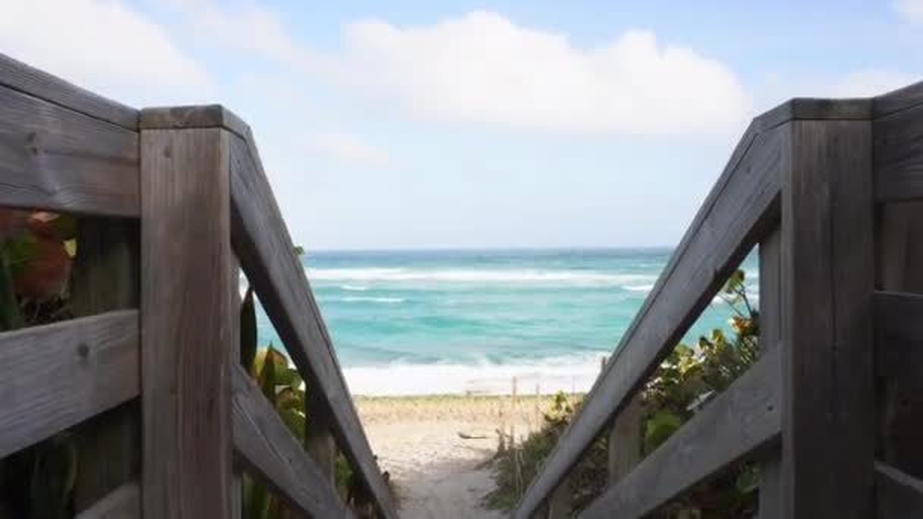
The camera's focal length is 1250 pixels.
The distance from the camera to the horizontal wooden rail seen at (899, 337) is 76.7 in.
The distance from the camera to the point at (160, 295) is 78.7 in.
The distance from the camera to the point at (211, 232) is 79.6 in.
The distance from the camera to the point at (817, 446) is 80.4 in.
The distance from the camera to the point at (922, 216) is 77.8 in.
